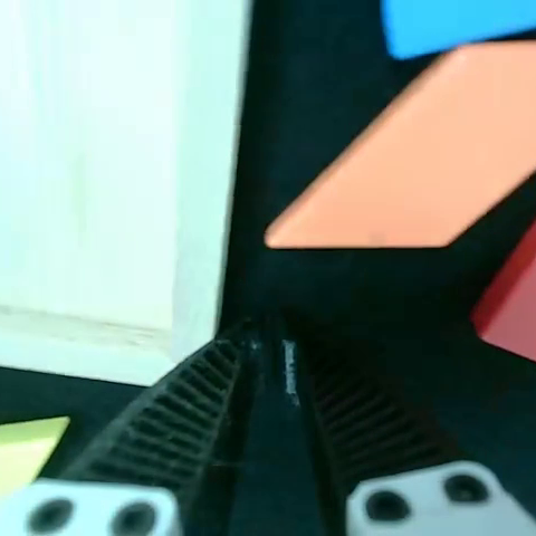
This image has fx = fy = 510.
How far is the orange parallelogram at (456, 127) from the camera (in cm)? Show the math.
True size ≈ 2.8 cm
Endpoints: (416, 78), (509, 192)
Apparent size = √((509 - 416)² + (192 - 78)²) = 147 px
Depth = focal length · true size / apparent size = 510 · 2.8 / 147 = 9.7 cm
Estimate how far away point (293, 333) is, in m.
0.116
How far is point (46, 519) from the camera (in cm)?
7.4
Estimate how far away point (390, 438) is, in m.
0.089
